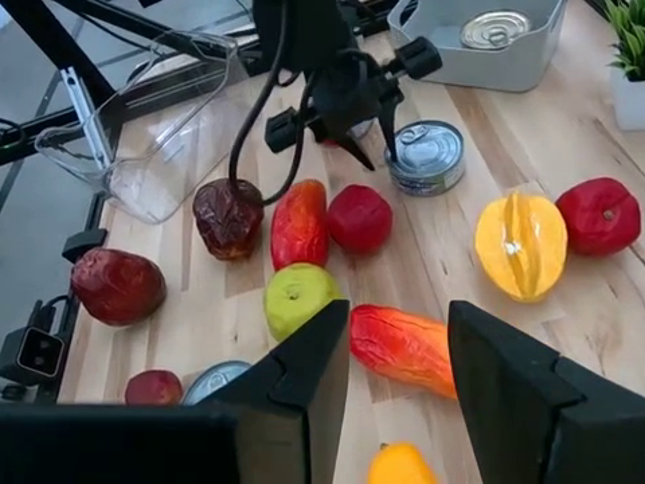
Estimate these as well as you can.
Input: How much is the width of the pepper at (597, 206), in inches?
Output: 2.2 in wide.
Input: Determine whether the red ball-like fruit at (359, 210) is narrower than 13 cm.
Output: Yep.
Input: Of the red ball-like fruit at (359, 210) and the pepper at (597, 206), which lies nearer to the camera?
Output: The pepper, it seems.
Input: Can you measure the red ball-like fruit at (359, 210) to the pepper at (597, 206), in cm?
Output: approx 20.2 cm
